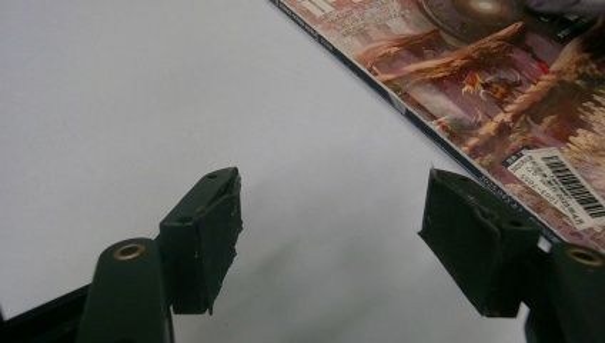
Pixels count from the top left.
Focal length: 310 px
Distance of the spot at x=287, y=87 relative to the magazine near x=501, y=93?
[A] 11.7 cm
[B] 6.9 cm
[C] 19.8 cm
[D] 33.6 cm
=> A
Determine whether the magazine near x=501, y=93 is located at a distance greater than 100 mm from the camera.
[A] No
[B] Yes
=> B
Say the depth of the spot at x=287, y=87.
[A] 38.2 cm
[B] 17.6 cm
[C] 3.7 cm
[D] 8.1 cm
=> B
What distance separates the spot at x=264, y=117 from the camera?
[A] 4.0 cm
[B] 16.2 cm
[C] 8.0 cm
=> B
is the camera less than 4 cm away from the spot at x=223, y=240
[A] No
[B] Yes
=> A
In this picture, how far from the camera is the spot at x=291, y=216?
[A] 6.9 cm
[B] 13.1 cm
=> B
